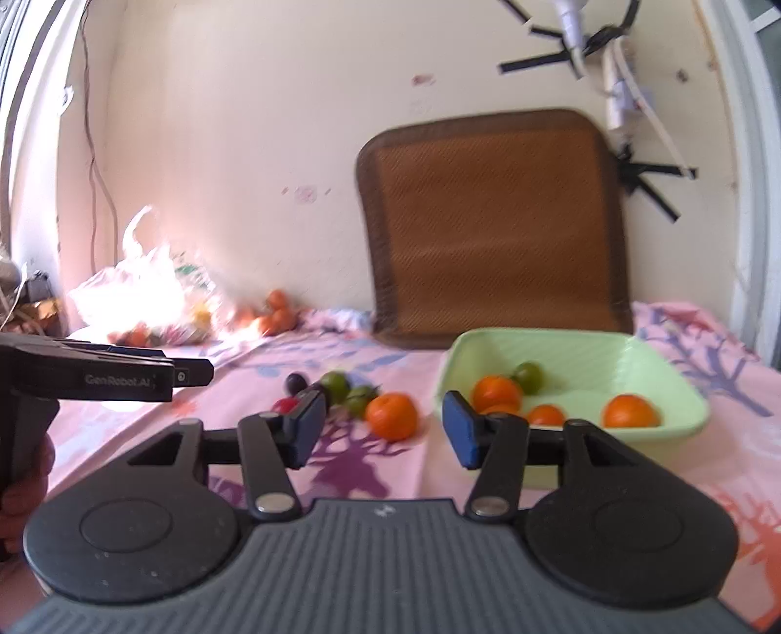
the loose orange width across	3.8 centimeters.
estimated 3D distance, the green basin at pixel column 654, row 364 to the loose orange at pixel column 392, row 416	20.1 centimeters.
